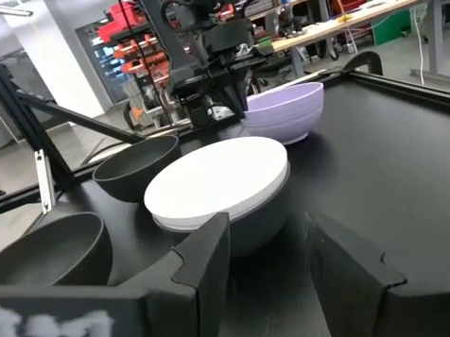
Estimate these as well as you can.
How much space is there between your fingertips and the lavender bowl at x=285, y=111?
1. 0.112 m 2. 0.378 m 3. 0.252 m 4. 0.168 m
2.
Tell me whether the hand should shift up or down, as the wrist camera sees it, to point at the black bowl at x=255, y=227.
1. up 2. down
2.
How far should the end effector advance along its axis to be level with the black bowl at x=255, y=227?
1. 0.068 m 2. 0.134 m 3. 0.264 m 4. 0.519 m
2.
